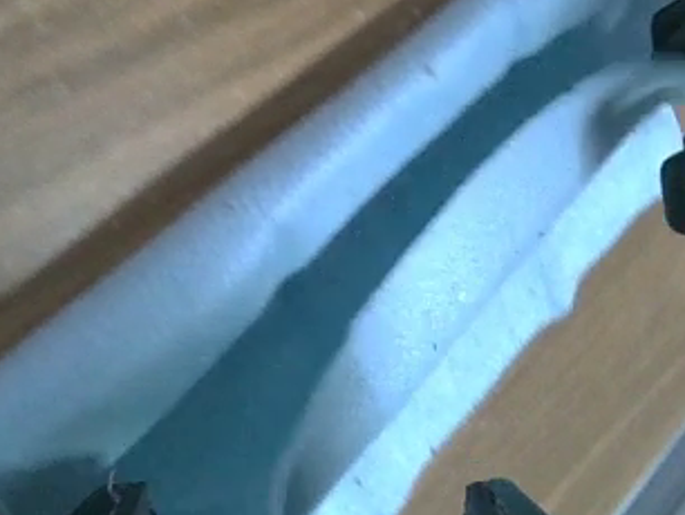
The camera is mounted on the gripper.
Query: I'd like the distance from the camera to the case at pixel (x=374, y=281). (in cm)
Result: 11cm
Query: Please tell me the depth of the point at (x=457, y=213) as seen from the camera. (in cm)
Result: 12cm
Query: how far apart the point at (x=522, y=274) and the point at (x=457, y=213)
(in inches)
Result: 1in
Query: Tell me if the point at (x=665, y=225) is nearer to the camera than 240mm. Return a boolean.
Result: true
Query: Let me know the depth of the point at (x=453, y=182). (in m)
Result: 0.12m
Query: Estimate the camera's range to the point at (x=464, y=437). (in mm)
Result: 146mm
